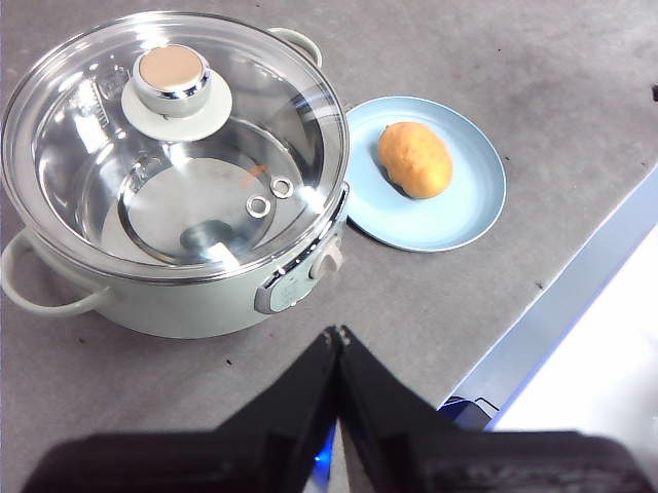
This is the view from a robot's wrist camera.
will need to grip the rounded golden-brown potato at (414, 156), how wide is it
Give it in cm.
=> 6.6 centimeters
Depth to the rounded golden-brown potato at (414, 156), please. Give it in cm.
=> 47.2 centimeters
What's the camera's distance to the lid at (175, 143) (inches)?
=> 12.1 inches
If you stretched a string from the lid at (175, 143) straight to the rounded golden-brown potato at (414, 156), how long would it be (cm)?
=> 24.9 centimeters
